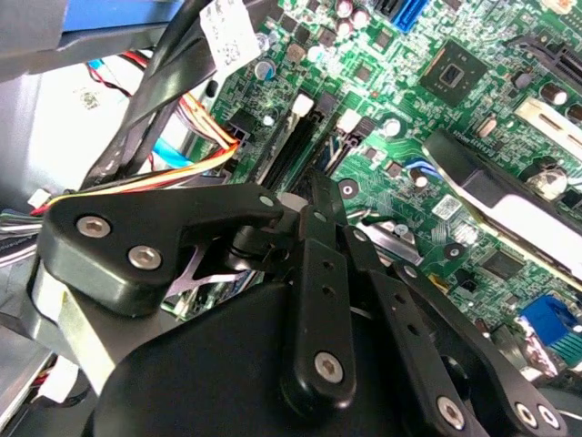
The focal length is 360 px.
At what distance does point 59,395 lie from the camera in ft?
0.543

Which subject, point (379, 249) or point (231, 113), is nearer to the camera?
point (231, 113)

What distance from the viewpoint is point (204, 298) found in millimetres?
221

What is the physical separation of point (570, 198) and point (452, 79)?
3.54 inches

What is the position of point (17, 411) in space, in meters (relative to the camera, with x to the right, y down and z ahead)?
(-0.150, 0.107, 0.196)

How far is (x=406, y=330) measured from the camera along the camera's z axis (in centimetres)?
8.6

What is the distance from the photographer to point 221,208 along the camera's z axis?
0.104 meters

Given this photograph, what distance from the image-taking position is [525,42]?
5.53 inches

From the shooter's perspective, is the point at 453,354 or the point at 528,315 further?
the point at 528,315

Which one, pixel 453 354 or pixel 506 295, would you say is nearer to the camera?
pixel 453 354

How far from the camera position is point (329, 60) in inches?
6.27

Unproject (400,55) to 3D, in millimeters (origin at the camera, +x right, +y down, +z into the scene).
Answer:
(48, -70, 157)

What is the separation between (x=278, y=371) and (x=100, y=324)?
0.116ft

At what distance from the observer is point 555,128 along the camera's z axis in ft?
0.511

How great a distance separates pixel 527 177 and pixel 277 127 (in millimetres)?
125

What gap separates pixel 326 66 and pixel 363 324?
0.383ft

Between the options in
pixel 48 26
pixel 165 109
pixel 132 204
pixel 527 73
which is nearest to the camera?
pixel 48 26

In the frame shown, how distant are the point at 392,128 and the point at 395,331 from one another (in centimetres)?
11.4

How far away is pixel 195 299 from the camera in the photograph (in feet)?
0.714

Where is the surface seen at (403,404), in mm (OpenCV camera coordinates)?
(22, 37, 71)

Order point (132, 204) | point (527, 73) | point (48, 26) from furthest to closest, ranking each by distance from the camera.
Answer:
1. point (527, 73)
2. point (132, 204)
3. point (48, 26)

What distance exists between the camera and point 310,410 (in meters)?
0.061

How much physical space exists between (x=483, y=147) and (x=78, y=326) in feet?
0.591
